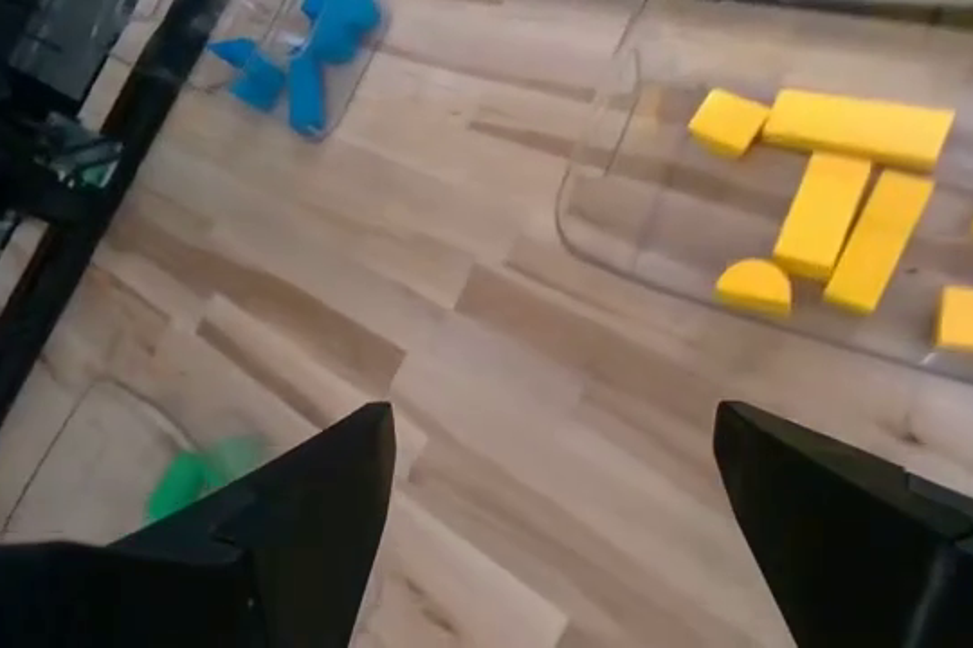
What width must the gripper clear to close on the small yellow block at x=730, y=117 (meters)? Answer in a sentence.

A gripper closing on the small yellow block at x=730, y=117 needs an opening of about 0.040 m.

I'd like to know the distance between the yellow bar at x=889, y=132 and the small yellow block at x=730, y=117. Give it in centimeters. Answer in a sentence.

The segment joining the yellow bar at x=889, y=132 and the small yellow block at x=730, y=117 has a length of 8.4 cm.

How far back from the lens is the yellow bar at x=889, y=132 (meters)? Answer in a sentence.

The camera sees the yellow bar at x=889, y=132 at a depth of 0.318 m.

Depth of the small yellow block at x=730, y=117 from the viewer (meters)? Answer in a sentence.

From the lens, the small yellow block at x=730, y=117 is about 0.354 m away.

